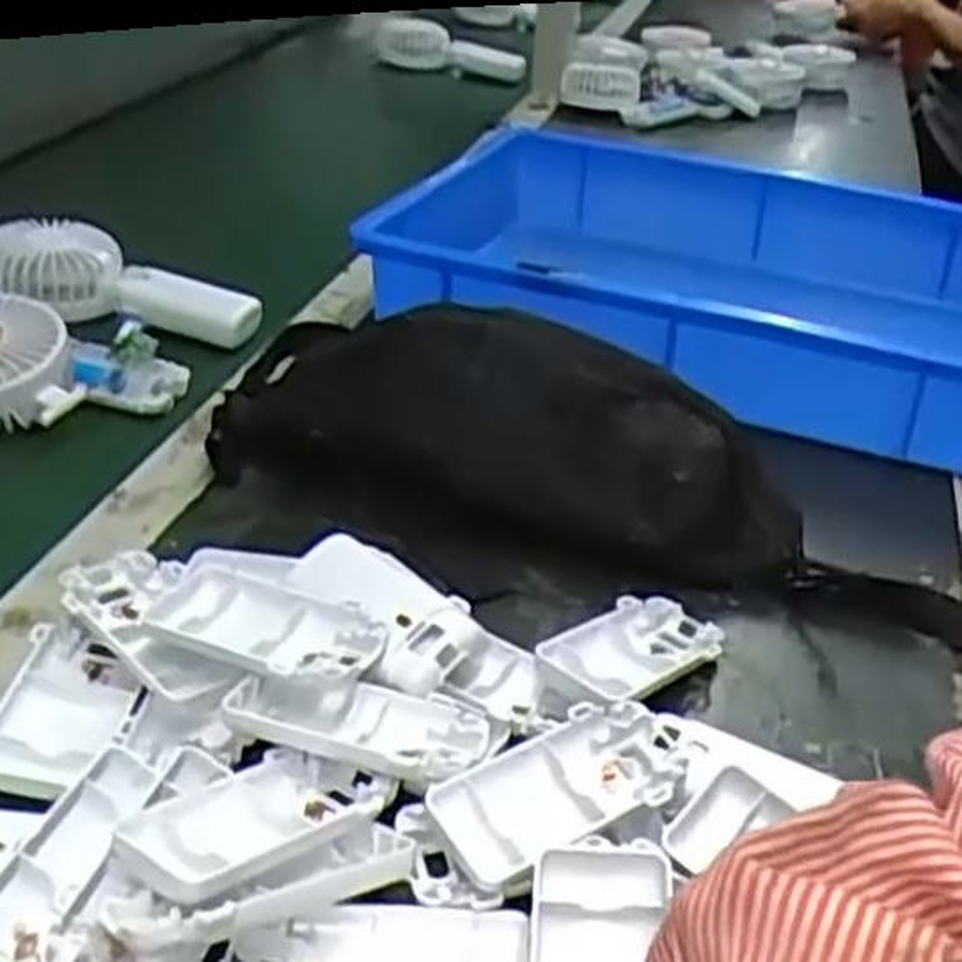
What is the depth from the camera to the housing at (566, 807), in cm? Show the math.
Edge pixels: (448, 848), (657, 737)
Actual size parallel to the image plane ≈ 8.6 cm
Size in the image = √((657 - 448)² + (848 - 737)²) = 237 px
Focal length ≈ 1180 px
Distance from the camera = focal length · actual size / size in the image = 1180 · 8.6 / 237 = 42.8 cm
